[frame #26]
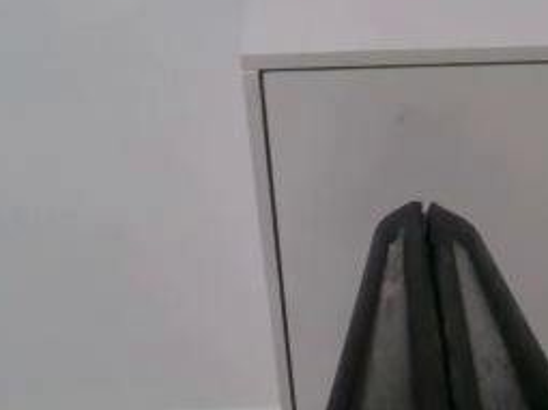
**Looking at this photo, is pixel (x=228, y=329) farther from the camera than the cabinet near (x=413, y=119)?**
yes

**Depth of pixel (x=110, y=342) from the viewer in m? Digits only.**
0.979

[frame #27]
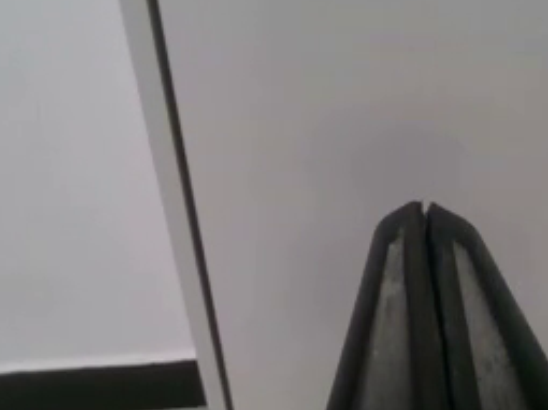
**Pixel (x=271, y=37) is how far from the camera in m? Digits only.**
0.247

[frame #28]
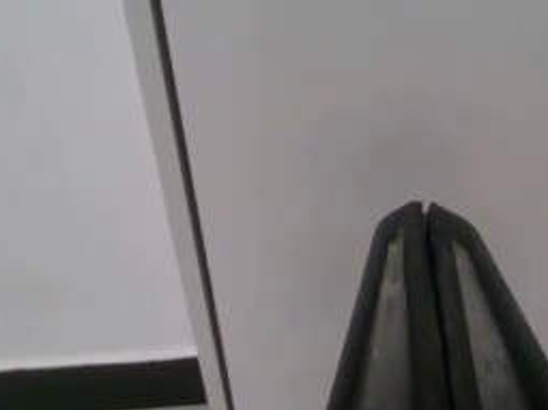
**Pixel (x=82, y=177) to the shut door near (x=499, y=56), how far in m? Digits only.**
0.446

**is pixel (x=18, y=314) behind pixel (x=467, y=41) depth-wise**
yes

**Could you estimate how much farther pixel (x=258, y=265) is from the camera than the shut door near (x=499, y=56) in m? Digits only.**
0.047

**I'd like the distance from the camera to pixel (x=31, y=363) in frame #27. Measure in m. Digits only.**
0.758

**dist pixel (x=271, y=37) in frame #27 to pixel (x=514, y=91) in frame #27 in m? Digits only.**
0.094

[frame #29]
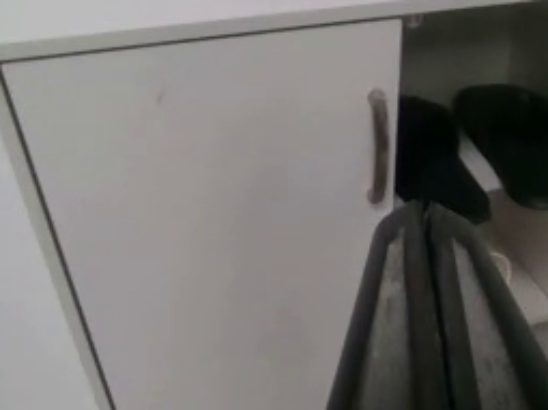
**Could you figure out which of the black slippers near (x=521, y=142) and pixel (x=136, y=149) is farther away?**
black slippers near (x=521, y=142)

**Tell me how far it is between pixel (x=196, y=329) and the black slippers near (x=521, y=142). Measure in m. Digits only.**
0.371

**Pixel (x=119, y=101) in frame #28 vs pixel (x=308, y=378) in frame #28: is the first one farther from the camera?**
yes

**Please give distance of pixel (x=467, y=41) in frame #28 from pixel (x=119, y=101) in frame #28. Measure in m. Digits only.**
0.386

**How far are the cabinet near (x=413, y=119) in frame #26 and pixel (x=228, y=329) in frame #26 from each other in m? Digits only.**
0.588

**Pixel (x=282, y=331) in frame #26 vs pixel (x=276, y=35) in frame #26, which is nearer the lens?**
pixel (x=276, y=35) in frame #26

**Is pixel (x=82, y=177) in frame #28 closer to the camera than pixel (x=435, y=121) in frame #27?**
no

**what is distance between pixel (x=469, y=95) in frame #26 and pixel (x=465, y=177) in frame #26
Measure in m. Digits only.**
0.060

